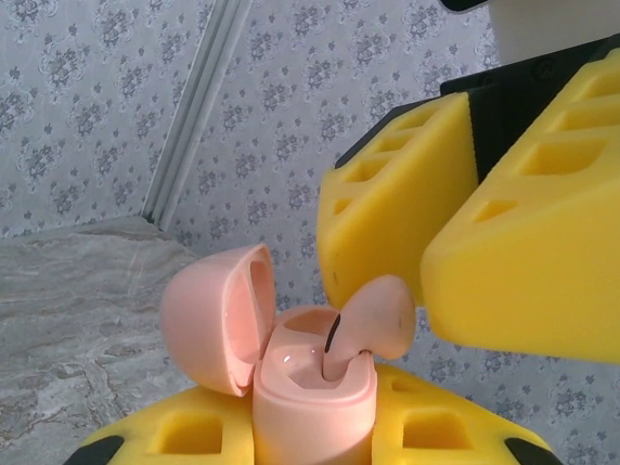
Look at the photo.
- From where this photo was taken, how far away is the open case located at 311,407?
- 55 mm
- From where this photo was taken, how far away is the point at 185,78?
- 718 mm
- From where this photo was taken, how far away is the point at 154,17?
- 595 mm
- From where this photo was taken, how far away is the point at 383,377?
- 72 mm
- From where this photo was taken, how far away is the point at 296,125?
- 699 mm
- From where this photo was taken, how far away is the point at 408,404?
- 64 mm
